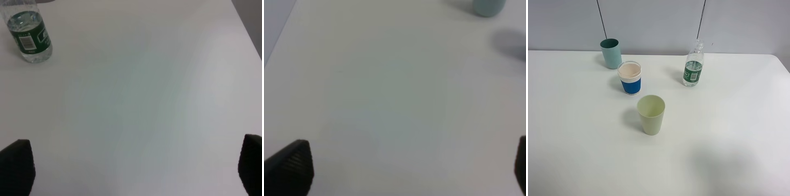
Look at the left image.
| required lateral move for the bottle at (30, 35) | left |
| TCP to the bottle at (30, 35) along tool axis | 34.7 cm |
